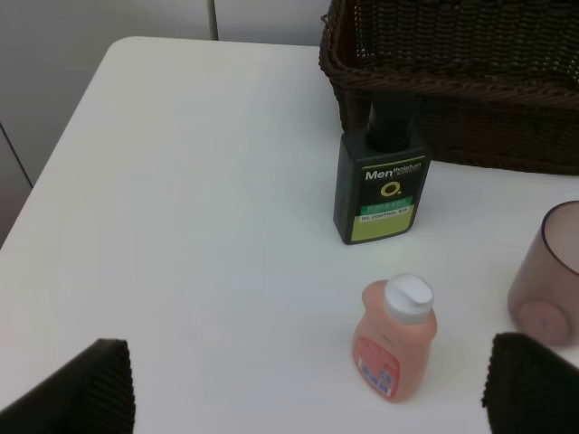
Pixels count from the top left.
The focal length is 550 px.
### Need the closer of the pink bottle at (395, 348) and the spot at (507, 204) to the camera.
The pink bottle at (395, 348)

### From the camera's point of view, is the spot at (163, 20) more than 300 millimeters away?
Yes

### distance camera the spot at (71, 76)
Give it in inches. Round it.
34 inches

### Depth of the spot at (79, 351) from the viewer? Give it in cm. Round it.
46 centimeters

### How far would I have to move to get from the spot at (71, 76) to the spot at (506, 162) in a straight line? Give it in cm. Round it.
66 centimeters

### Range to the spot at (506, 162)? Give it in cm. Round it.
58 centimeters

